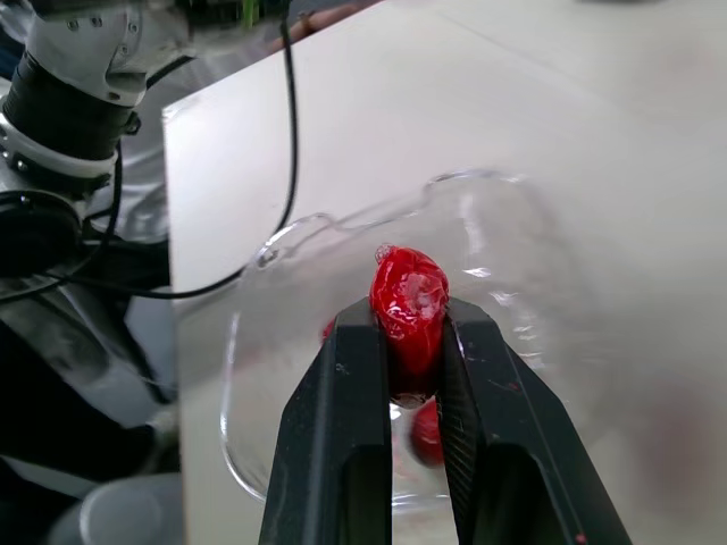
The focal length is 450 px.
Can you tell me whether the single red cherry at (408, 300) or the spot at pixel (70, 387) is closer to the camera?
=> the single red cherry at (408, 300)
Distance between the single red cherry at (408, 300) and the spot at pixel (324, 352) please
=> about 17 mm
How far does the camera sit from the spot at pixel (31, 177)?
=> about 256 mm
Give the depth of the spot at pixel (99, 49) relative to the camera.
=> about 217 mm
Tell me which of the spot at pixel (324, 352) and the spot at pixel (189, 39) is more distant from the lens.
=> the spot at pixel (189, 39)
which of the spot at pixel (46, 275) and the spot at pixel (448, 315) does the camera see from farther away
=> the spot at pixel (46, 275)
